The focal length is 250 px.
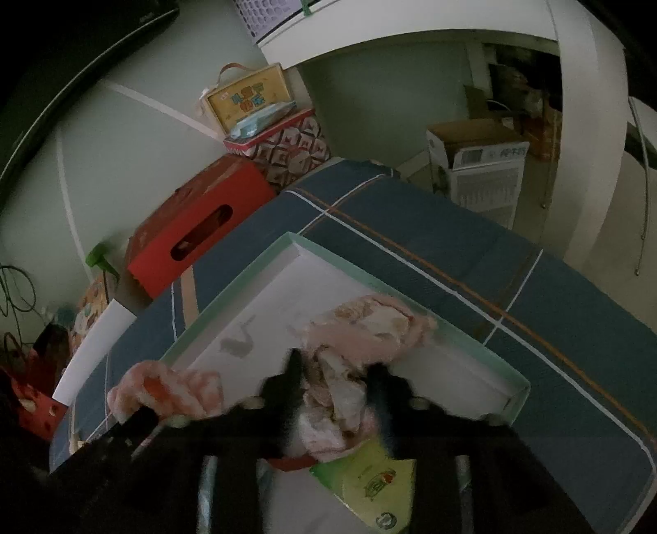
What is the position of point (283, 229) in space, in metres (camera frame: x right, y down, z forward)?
(-0.061, -0.075, 0.304)

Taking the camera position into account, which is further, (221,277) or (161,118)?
(161,118)

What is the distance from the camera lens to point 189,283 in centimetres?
32.3

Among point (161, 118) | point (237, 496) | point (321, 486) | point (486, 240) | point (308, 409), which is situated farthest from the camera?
point (161, 118)

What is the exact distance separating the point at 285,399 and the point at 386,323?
0.06 metres

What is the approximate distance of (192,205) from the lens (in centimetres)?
40.9

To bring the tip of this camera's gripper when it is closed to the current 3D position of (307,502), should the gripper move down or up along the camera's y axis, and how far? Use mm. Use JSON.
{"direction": "down", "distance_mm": 102}

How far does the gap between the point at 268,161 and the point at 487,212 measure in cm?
51.2

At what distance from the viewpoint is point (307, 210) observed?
0.31 meters

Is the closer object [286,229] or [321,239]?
[321,239]

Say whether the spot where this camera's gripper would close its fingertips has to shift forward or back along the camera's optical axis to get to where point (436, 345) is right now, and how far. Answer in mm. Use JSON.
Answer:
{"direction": "forward", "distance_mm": 27}

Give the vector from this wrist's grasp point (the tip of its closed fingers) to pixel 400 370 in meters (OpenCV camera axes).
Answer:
(0.043, 0.016, 0.027)

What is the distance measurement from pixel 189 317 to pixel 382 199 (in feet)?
0.88

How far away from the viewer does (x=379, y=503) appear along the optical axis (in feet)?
0.31

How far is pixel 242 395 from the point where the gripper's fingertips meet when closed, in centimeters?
10.4

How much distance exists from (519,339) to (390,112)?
3.232ft

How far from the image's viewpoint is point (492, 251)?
0.595ft

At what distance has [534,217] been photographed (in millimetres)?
688

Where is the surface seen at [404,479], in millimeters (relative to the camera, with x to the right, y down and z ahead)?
(37, 96, 98)

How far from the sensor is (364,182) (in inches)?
11.88

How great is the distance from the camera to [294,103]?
451 mm

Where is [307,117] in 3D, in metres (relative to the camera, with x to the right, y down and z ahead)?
(-0.057, -0.399, 0.485)

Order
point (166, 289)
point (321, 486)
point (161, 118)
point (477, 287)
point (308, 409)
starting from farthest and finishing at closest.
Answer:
point (161, 118)
point (166, 289)
point (477, 287)
point (321, 486)
point (308, 409)

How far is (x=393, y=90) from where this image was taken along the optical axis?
737 millimetres

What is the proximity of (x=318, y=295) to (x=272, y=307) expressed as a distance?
45 millimetres

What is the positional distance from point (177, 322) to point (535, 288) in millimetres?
379
